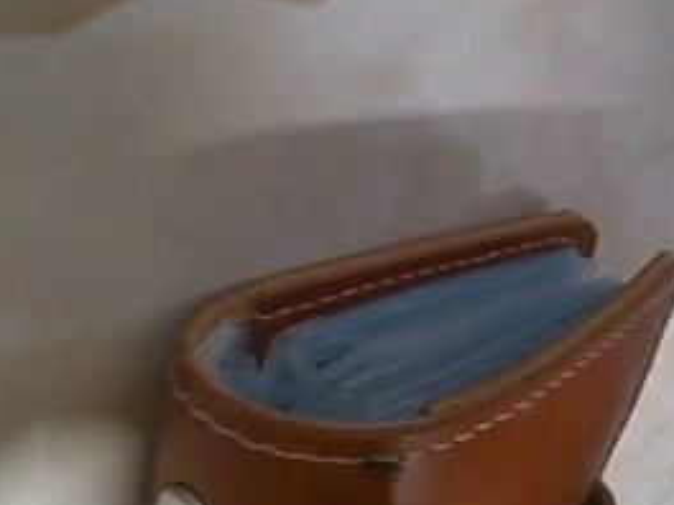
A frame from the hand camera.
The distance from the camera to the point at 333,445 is 8.8 centimeters.
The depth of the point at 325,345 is 10.4 centimeters.
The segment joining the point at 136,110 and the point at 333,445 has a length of 3.4 centimeters.
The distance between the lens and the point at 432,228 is 12.3 centimeters.
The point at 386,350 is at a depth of 10.6 centimeters.
